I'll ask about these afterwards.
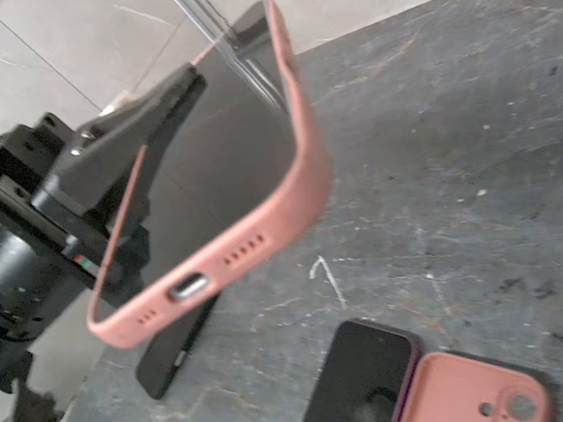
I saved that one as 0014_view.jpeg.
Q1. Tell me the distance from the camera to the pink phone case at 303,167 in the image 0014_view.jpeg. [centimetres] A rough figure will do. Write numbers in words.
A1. Eight centimetres

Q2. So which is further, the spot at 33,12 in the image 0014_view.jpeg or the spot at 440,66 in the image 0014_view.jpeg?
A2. The spot at 33,12 in the image 0014_view.jpeg

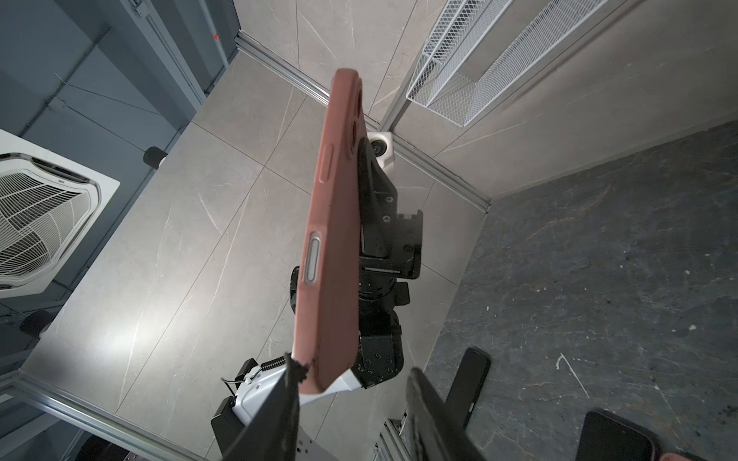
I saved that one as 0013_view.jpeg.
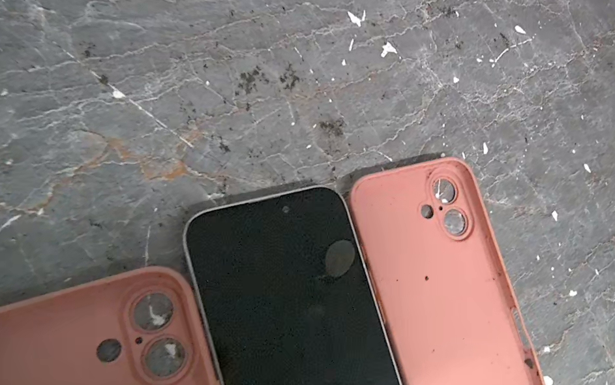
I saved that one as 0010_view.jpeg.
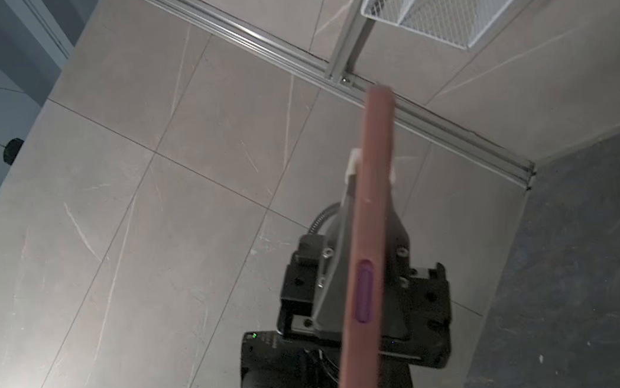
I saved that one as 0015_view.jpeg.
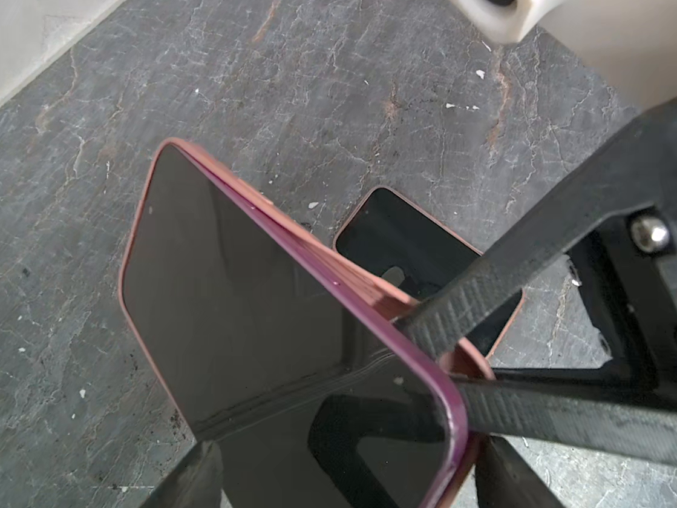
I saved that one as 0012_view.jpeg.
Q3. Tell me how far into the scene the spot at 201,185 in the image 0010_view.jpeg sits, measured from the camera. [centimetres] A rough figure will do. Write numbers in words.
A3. Twenty-two centimetres

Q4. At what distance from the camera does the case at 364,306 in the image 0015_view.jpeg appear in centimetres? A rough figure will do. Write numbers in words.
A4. Thirteen centimetres

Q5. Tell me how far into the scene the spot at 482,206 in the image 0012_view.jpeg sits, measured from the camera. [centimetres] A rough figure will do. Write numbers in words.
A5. Thirty-five centimetres

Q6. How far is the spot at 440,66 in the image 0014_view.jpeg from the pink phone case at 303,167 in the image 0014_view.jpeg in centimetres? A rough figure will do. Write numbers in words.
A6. Forty-eight centimetres

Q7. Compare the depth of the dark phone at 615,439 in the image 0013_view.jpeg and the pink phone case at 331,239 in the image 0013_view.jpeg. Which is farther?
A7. The dark phone

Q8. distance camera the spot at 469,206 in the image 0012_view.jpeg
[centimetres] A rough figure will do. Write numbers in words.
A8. Thirty-five centimetres

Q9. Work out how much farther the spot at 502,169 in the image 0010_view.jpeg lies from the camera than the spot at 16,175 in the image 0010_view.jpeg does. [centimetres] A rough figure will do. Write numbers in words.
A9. Five centimetres

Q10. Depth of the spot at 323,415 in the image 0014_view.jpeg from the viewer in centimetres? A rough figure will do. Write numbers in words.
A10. Thirty-five centimetres

